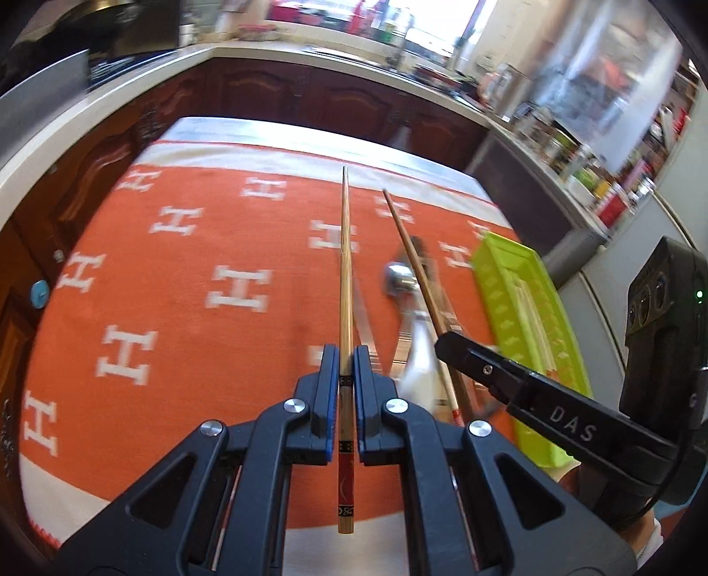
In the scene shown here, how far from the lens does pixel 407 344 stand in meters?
0.234

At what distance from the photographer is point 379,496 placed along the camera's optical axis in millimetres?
151

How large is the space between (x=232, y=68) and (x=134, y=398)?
0.976 meters

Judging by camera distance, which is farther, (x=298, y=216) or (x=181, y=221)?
(x=298, y=216)

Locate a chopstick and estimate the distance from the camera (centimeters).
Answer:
(346,284), 15.6 centimeters

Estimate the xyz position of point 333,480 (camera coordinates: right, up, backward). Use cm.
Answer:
(-0.9, -14.0, -15.2)

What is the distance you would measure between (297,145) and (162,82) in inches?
16.01

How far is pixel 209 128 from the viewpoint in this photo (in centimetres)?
38.8

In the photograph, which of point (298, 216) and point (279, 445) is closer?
point (279, 445)

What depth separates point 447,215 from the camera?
413 millimetres

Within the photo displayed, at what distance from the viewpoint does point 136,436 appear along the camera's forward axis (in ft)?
0.402

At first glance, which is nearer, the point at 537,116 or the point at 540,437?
the point at 540,437

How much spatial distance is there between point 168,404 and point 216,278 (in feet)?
0.382

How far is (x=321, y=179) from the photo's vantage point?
364 millimetres

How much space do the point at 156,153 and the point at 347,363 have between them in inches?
16.10

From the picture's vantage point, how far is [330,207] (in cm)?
32.8

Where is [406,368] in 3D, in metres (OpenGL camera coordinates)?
(0.050, -0.074, -0.215)

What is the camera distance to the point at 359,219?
331 mm
